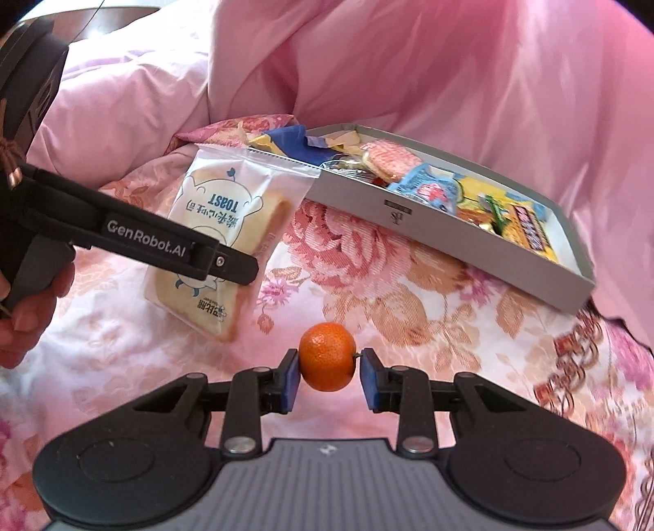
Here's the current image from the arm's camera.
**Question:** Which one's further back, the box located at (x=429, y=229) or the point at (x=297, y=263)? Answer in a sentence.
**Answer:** Looking at the box located at (x=429, y=229) and the point at (x=297, y=263), the one further back is the point at (x=297, y=263).

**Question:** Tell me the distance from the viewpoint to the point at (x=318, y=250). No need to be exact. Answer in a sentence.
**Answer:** From where the picture was taken, the point at (x=318, y=250) is about 29 centimeters away.

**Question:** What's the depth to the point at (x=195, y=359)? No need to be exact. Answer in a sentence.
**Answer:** The depth at the point at (x=195, y=359) is 19 centimeters.

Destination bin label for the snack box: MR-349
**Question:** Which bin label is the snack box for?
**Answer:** The snack box is for the bin labelled MR-349.

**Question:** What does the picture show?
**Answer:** A black gripper holds a small orange fruit above a floral bedspread, with a bagged slice of bread, a grey box of packaged snacks and a hand holding a black device nearby.

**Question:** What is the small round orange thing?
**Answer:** It looks like a small citrus fruit, such as a mandarin or kumquat.

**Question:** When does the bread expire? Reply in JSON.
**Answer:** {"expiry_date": null, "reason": "can't tell from the photo"}

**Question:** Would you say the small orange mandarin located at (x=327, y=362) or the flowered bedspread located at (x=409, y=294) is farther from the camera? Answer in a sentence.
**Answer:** Of the small orange mandarin located at (x=327, y=362) and the flowered bedspread located at (x=409, y=294), the camera is farther from the flowered bedspread.

